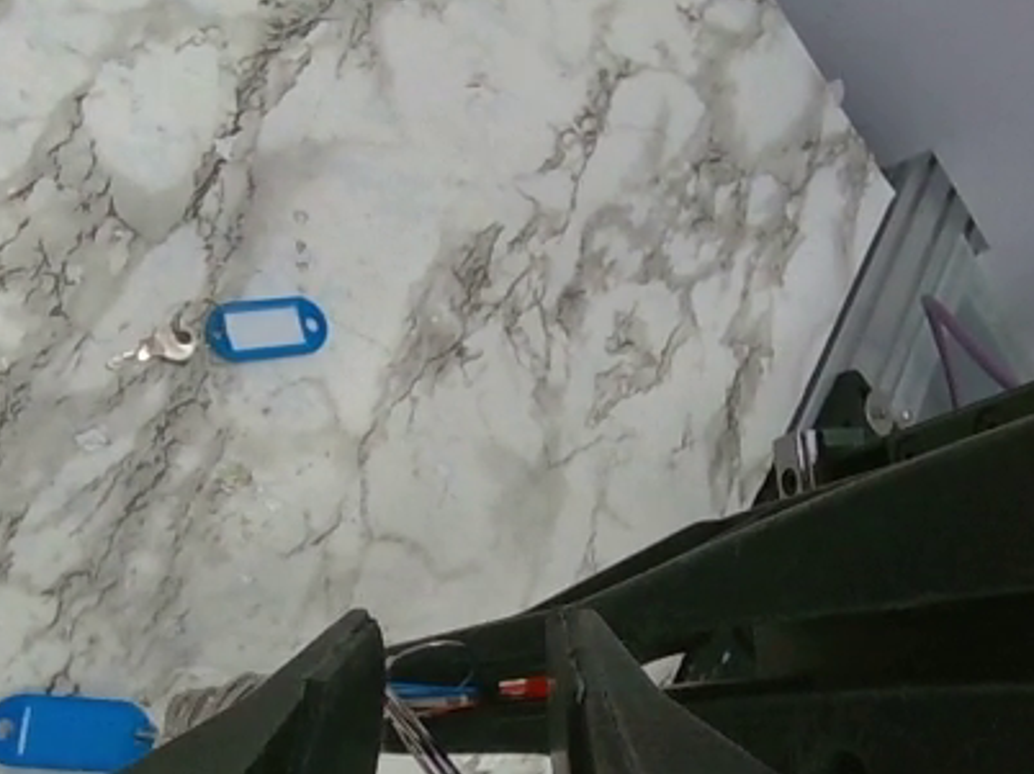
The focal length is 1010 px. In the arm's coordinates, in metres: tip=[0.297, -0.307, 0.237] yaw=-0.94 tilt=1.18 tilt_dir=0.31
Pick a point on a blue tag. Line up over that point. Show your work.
Blue tag: pixel (32, 729)
Where the gripper would land: (61, 672)
Gap right in the picture ≈ -0.009 m
Gap up in the picture ≈ -0.017 m
Picture right, in the arm's axes = (cos(yaw), sin(yaw)) = (cos(-0.94), sin(-0.94)) = (0.590, -0.808)
Picture up, in the arm's axes = (-sin(yaw), cos(yaw)) = (0.808, 0.590)
Move = gap right · picture right + gap up · picture up = -0.009 · (0.590, -0.808) + (-0.017) · (0.808, 0.590) = (-0.019, -0.003) m
Target = tip + move = (0.297, -0.307) + (-0.019, -0.003) = (0.278, -0.310) m
Distance to move = √((-0.019)² + (-0.003)²) = 0.019 m
Lined up already (within 0.02 m)? 0.019 < 0.02, so yes
